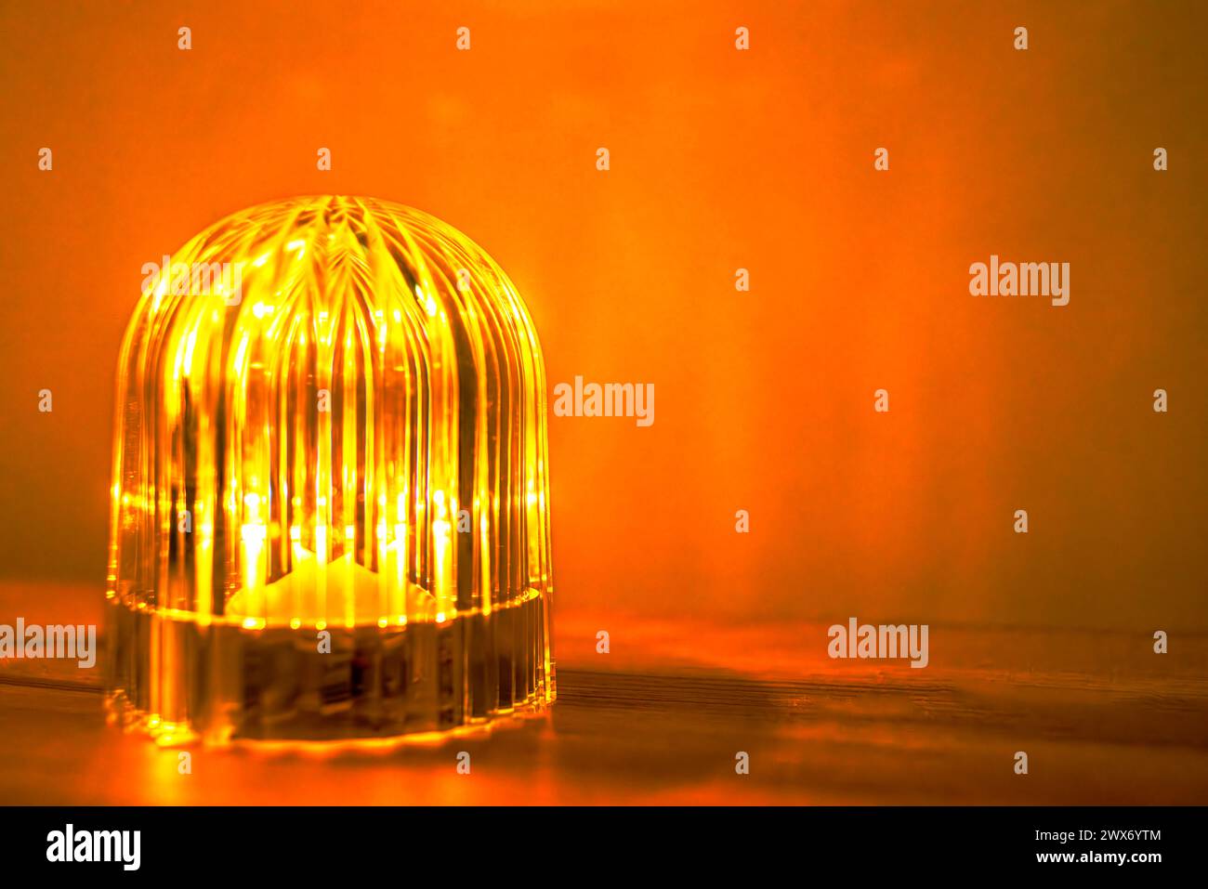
(1) Camera-to-lamp base range? Answer in a sentence.
Solution: The distance from the camera to the lamp base is 33 centimetres.
(2) Camera-to-transparent plastic dome range? Answer in a sentence.
Solution: The distance from the camera to the transparent plastic dome is 35 centimetres.
(3) is the transparent plastic dome thinner than 10 centimetres across
Solution: Yes
(4) Actual length of the lamp base, please. Answer in a sentence.
Solution: From one end to the other, the lamp base is roughly 8 centimetres.
